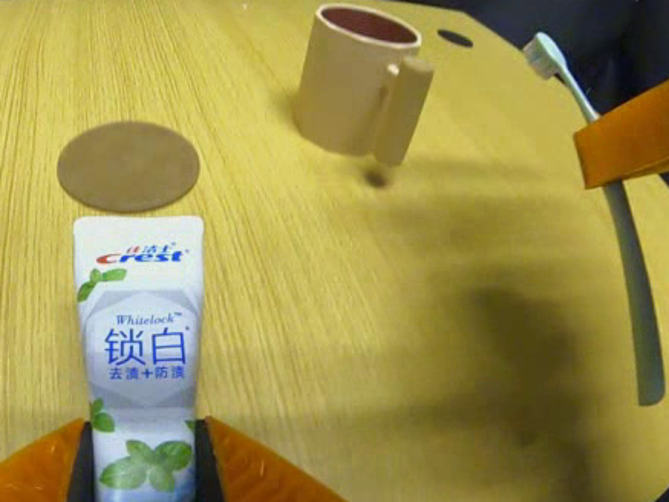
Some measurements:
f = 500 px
Find the depth of the cup. Measure in millimeters. Number only.
=> 281
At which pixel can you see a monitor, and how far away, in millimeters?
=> Not visible
How far away from the viewer does the white toothpaste tube sit? Measure in millimeters. Number only.
=> 115
Can the camera see the round brown coaster right now? Yes or no?
=> Yes
Quick one: how much further out is point (398, 216) than point (137, 169)? Measure in millimeters. Number only.
=> 39
